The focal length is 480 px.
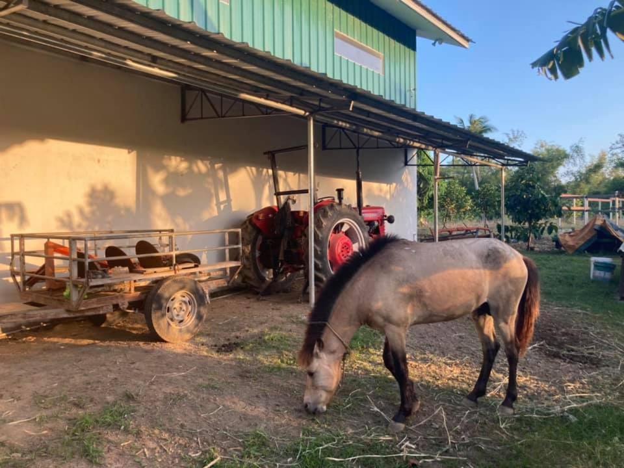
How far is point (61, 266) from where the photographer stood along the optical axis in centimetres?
546

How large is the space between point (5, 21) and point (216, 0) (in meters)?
4.58

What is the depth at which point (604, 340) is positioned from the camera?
18.7 ft

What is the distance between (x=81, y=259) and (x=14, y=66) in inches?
115

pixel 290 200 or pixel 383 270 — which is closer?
pixel 383 270

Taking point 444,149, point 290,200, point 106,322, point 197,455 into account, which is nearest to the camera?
point 197,455

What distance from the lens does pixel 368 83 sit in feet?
38.5

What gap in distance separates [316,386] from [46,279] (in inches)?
120

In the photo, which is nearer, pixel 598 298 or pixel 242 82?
pixel 242 82

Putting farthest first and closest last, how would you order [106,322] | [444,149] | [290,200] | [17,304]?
[444,149], [290,200], [106,322], [17,304]

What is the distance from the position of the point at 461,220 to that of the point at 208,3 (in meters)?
18.2

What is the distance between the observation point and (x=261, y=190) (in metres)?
9.36

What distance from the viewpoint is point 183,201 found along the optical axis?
7.81 metres

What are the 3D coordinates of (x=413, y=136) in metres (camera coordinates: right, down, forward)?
(2.11, -2.05, 9.95)

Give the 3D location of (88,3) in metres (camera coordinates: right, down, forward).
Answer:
(-1.63, -1.68, 3.47)

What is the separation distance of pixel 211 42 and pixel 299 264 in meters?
4.08

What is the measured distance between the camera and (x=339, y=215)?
7.49m

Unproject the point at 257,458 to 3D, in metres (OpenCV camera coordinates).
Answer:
(-0.34, 1.40, 2.96)

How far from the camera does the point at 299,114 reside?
256 inches

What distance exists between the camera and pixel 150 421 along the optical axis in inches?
132

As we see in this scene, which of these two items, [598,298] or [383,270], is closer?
[383,270]

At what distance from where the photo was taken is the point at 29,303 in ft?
16.5

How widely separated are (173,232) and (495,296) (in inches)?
159
